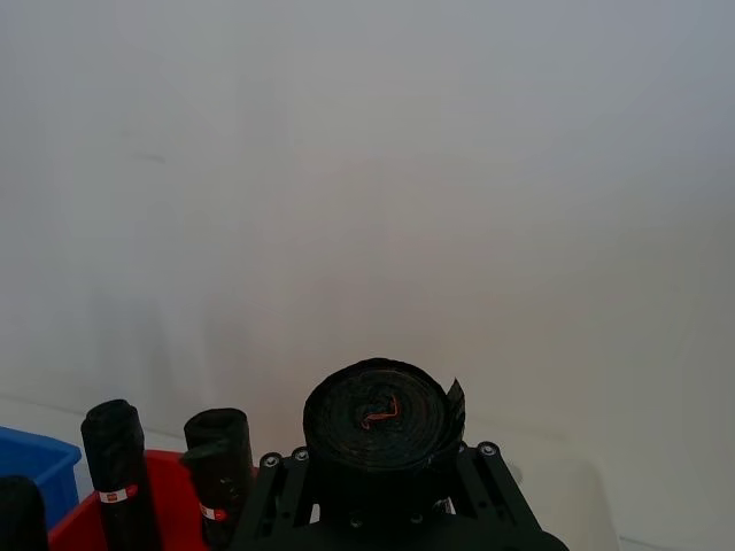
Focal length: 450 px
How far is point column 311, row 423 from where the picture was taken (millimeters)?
It's roughly 128 mm from the lens.
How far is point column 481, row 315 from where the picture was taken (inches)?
Approximately 16.6 in.
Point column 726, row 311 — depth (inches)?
The camera is 14.2 in from point column 726, row 311.
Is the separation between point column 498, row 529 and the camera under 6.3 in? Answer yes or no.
Yes
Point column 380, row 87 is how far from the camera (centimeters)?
Roughly 38.5 cm.
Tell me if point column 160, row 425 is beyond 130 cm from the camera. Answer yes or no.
No
